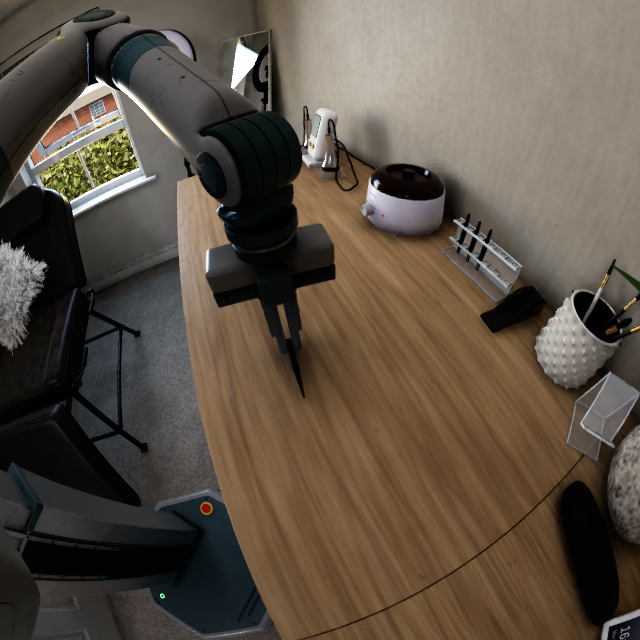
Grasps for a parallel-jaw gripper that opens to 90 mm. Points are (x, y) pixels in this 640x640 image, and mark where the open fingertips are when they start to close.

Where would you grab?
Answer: [[505, 296], [525, 321]]

